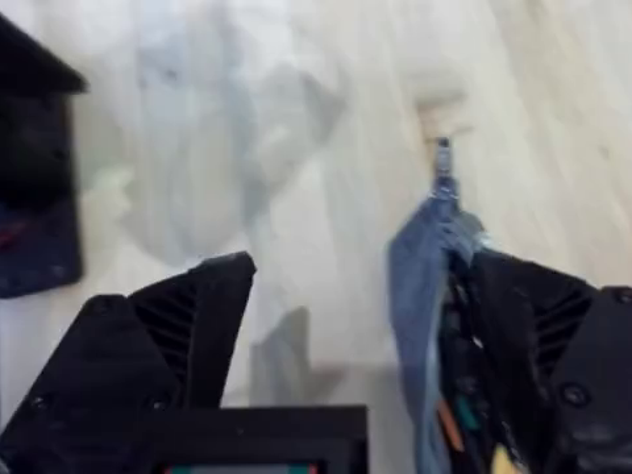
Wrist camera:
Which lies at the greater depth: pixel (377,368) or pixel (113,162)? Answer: pixel (113,162)
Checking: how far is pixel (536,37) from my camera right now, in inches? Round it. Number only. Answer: 16
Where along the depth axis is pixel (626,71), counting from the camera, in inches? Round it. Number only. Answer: 16
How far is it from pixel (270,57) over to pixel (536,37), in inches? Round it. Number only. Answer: 9
